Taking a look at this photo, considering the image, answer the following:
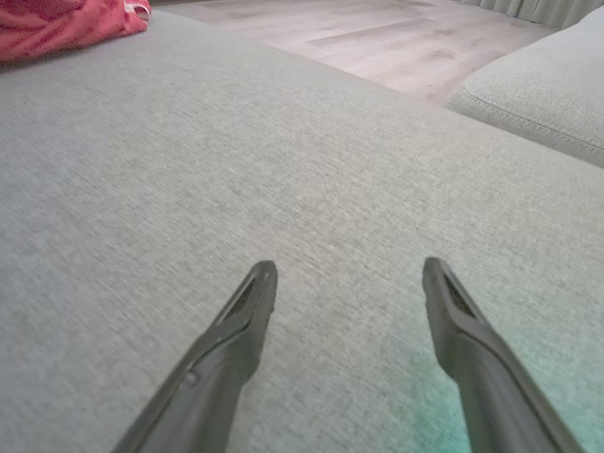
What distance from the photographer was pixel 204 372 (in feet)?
0.24

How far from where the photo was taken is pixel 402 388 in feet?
0.31

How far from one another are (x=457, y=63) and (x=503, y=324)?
1.87 m

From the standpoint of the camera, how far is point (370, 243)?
0.14 meters

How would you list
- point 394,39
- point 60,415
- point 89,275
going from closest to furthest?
point 60,415 < point 89,275 < point 394,39

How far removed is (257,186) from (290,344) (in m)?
0.08

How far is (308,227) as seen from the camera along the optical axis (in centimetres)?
14.3

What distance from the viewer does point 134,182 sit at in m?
0.16

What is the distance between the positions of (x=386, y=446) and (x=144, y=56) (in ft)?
0.99

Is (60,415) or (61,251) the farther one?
(61,251)

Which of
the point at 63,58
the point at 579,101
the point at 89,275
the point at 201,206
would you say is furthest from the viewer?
the point at 579,101

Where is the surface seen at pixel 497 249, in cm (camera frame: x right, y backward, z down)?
(7.8, -13.8, 0.9)

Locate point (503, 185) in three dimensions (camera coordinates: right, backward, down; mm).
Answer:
(104, -179, -22)

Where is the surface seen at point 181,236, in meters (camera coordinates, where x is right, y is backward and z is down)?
(-0.043, -0.138, 0.004)

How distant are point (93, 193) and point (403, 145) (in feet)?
0.50

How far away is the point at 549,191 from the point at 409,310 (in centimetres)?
12.2

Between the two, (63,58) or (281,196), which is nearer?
(281,196)

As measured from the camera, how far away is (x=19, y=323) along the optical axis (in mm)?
112

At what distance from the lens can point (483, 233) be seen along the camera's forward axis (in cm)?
14.5

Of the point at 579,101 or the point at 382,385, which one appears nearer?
the point at 382,385

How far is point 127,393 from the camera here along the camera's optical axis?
9.7 centimetres

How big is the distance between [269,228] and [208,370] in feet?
0.24

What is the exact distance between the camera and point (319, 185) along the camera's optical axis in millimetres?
165
